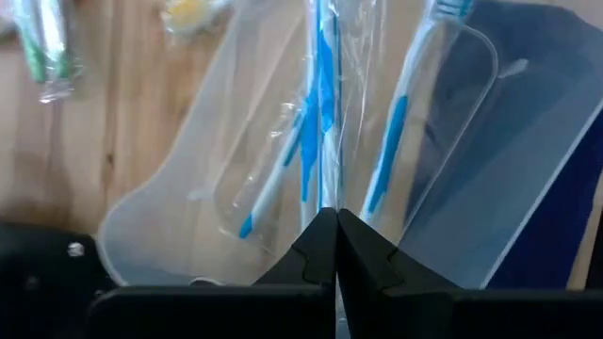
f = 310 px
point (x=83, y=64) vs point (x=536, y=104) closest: Point (x=536, y=104).
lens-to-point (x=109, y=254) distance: 213 millimeters.
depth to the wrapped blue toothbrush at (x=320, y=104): 189 millimeters.
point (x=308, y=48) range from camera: 190 millimeters.
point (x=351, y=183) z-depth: 193 millimeters.
